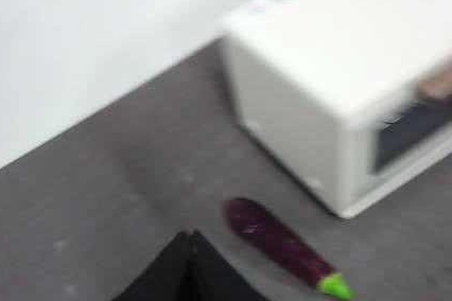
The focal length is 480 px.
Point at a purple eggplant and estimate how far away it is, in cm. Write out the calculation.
Pixel: (249, 218)
Endpoints: (227, 203), (351, 296)
Apparent size = √((351 − 227)² + (296 − 203)²) = 155 px
Real size ≈ 17.4 cm
Distance from the camera = focal length × real size ÷ apparent size = 480 × 17.4 ÷ 155 = 53.9 cm
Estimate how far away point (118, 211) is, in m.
0.668
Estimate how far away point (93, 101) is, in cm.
79.8
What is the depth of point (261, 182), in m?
0.644
